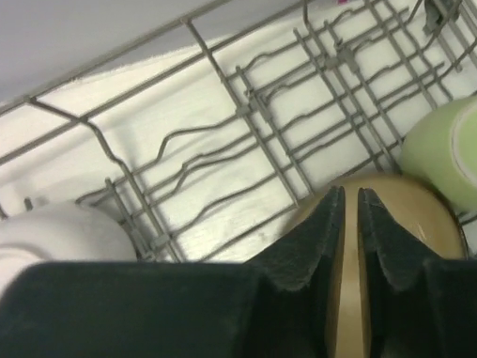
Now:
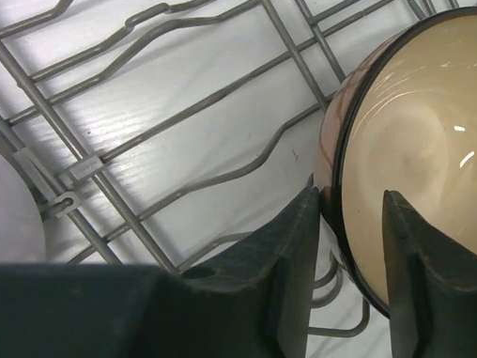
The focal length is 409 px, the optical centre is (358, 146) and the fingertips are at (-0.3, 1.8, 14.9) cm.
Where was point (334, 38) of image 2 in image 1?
[307, 162]
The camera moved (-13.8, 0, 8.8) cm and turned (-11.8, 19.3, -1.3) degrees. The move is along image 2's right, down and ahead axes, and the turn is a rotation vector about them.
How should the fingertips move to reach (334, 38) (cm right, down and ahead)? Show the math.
In image 1: (307, 162)
Lens distortion: small
Without the rotation = (307, 162) rotated by (11.8, -19.3, 1.3) degrees = (153, 70)
Parallax in x = 153 - 334 = -181 px
Pixels from centre = 153 - 358 = -205 px
Depth = (focal length · move right - pixels from centre · move ahead) / parallax = (409 · (-13.8) - (-205) · 8.8) / (-181) = (-5644.2 - (-1804)) / (-181) = -3840.2 / (-181) = 21.2 cm
Right of the camera = (x - centre x) · depth / focal length = (334 - 358) · 21.2 / 409 = -1.2 cm
Down from the camera = (y - centre y) · depth / focal length = (38 - 146) · 21.2 / 409 = -5.6 cm
Offset = (right, down, depth) - fingertips = (-1.2, -5.6, 21.2) - (-0.3, 1.8, 14.9) = (-0.9, -7.4, 6.3) cm
Between the fingers? no
